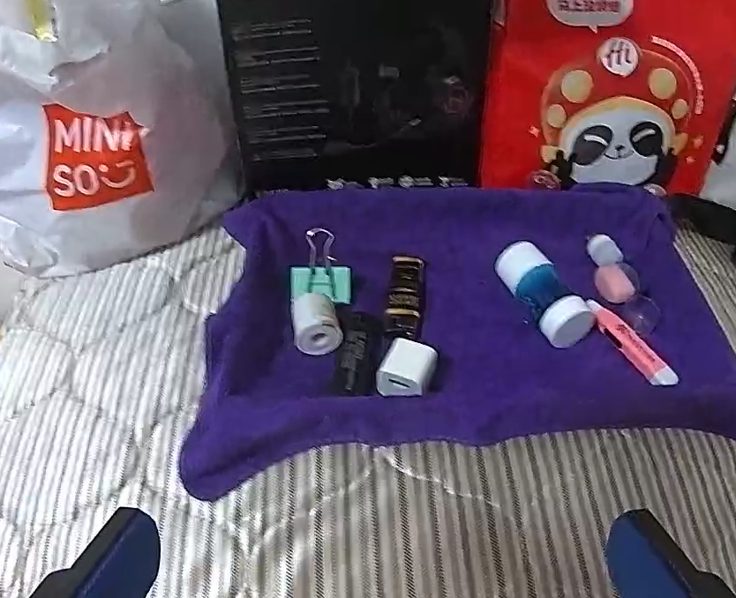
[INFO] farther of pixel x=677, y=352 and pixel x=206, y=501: Pixel x=677, y=352
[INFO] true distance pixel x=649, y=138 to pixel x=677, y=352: 20.2 cm
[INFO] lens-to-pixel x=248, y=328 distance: 33.8 cm
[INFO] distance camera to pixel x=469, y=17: 37.6 cm
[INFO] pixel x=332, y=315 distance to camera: 35.1 cm
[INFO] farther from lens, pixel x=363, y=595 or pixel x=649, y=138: Pixel x=649, y=138
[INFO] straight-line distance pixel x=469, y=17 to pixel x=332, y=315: 25.3 cm
